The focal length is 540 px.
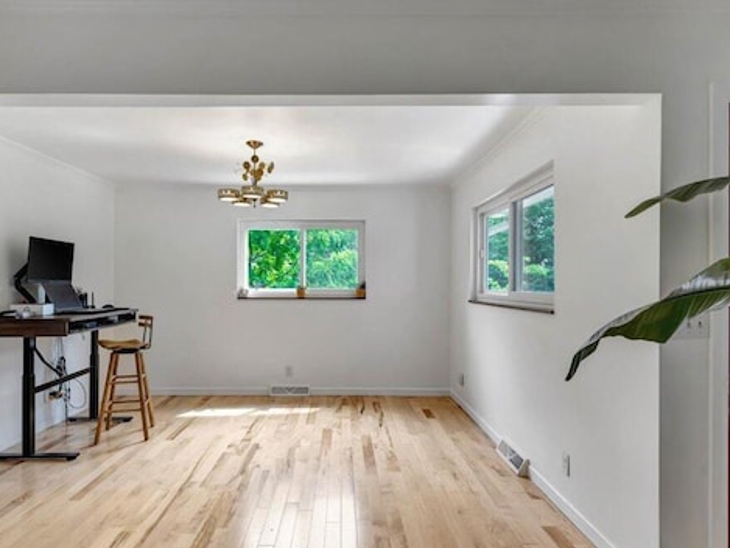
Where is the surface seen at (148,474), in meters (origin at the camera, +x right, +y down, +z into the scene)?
(-1.44, 1.33, 3.41)

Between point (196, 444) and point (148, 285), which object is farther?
point (148, 285)

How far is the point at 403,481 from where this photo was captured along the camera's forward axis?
134 inches

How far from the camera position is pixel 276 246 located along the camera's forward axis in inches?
235

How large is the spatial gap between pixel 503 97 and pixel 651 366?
3.94 ft

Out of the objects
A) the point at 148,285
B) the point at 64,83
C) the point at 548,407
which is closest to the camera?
the point at 64,83

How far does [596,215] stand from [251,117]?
1990 millimetres

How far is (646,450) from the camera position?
2250 millimetres

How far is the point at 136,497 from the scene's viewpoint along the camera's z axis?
3031mm

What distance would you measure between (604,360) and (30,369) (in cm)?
368

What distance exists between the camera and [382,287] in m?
5.97

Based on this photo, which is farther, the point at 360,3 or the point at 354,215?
the point at 354,215

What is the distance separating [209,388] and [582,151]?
4.49 metres

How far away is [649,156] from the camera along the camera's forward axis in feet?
7.30

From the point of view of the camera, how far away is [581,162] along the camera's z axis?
2.85m

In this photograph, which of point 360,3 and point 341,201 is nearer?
point 360,3

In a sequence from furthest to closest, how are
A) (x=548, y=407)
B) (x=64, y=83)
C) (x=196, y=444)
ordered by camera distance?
(x=196, y=444), (x=548, y=407), (x=64, y=83)

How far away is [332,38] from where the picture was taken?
6.78ft

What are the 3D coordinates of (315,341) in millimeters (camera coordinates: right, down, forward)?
(-565, 752, 5899)

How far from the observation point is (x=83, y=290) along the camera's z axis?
195 inches

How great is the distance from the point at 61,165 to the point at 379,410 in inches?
147

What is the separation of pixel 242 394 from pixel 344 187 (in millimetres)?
2550

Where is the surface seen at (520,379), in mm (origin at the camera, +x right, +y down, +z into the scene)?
(1048, 719, 3770)
